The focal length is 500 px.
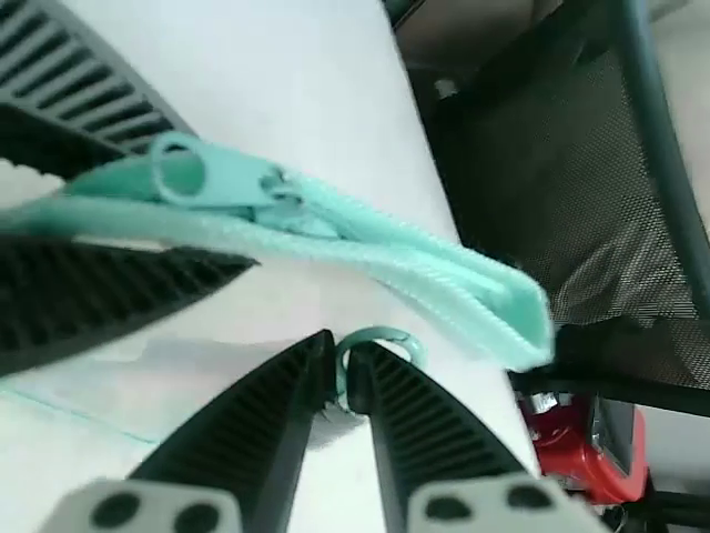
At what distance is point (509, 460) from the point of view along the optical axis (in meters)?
0.087

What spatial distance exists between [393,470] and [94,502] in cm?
4.6

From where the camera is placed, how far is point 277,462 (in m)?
0.089

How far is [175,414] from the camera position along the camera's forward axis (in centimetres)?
27.1

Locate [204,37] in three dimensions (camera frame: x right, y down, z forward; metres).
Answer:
(-0.098, -0.150, 0.344)

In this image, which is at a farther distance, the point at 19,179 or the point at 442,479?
the point at 19,179

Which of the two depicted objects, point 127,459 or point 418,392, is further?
point 127,459

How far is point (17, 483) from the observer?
0.223 metres

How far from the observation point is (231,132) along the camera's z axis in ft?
1.124

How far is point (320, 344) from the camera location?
0.402 ft

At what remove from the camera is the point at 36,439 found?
23.0 centimetres

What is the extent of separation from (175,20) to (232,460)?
0.325m

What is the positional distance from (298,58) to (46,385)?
29.5 centimetres

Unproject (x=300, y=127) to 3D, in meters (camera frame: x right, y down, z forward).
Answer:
(-0.037, -0.101, 0.389)

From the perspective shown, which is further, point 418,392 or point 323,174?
point 323,174

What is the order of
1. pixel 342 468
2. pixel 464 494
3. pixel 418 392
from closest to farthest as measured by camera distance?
pixel 464 494 → pixel 418 392 → pixel 342 468

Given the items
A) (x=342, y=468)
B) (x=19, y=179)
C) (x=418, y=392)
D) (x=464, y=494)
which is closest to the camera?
(x=464, y=494)

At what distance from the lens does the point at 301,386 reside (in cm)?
10.7

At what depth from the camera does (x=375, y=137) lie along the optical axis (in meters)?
0.450

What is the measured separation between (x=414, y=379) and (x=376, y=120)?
378 millimetres

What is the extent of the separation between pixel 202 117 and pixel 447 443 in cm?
29.0

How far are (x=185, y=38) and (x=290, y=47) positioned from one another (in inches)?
3.63

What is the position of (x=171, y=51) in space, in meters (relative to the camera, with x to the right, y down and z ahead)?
(-0.113, -0.132, 0.324)
